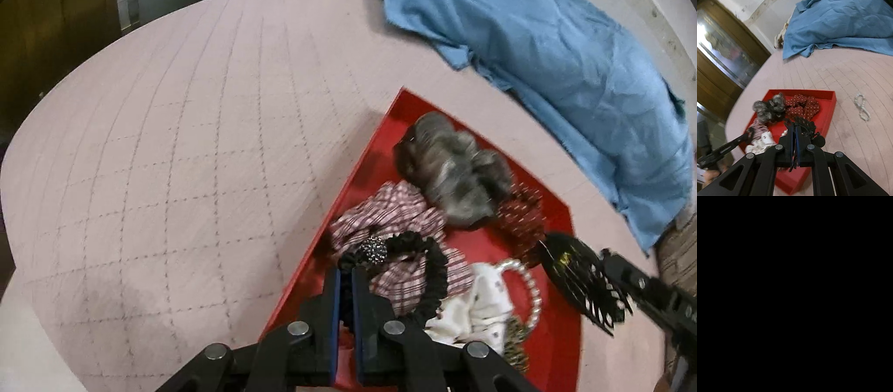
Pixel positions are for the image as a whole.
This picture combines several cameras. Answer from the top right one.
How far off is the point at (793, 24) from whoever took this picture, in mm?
around 472 mm

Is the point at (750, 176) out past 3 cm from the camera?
yes

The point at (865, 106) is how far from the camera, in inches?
around 6.4 in

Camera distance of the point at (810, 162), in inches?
around 2.3 in

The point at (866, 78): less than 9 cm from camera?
no

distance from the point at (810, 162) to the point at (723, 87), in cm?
around 105.0 cm

